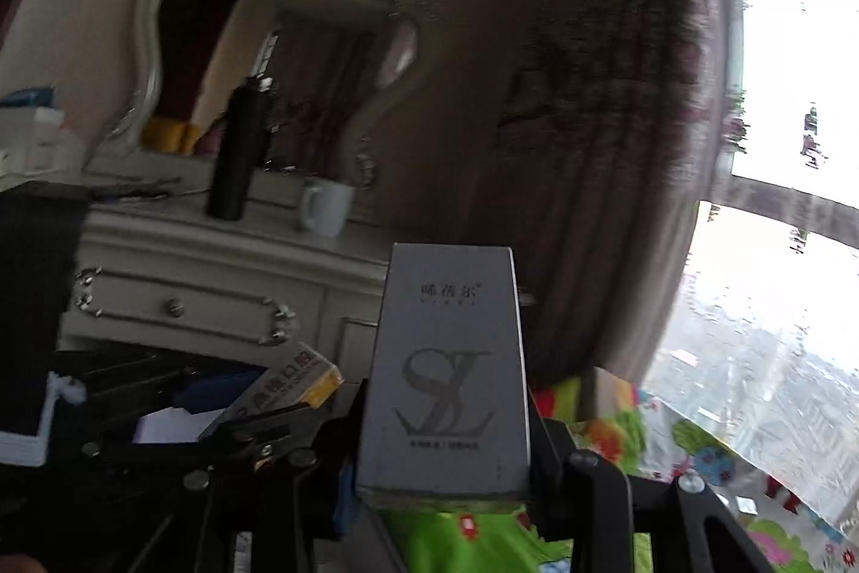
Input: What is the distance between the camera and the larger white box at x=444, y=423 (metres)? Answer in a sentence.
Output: The estimated depth of the larger white box at x=444, y=423 from the camera is 0.085 metres.
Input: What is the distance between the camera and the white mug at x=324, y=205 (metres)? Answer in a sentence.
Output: The estimated depth of the white mug at x=324, y=205 from the camera is 0.530 metres.
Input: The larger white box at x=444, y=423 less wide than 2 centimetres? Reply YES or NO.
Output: NO
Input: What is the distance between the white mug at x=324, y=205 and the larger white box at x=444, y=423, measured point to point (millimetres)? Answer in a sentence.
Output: The estimated distance from the larger white box at x=444, y=423 to the white mug at x=324, y=205 is 508 millimetres.
